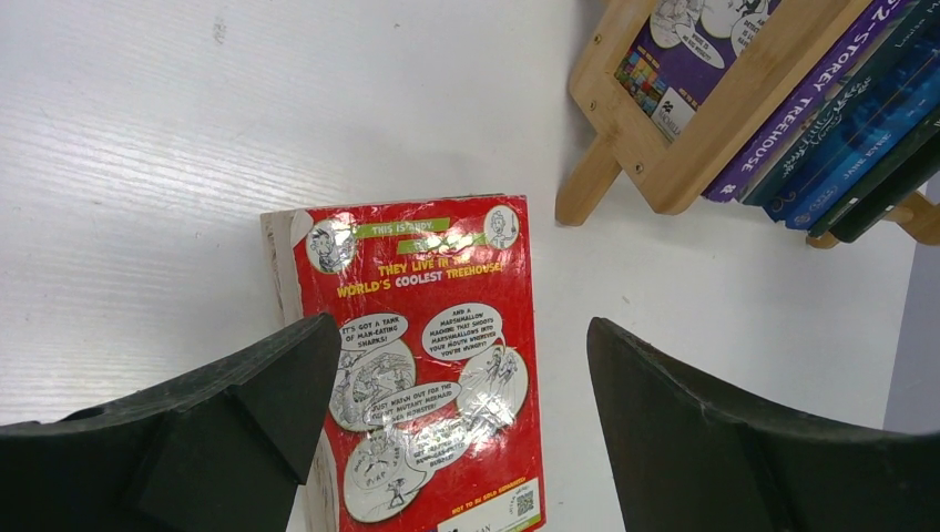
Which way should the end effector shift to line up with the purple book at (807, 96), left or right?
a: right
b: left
a
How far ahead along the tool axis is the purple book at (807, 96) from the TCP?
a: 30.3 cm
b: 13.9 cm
b
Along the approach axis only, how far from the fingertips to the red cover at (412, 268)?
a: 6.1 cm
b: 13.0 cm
a
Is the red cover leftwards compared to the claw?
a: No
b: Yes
b
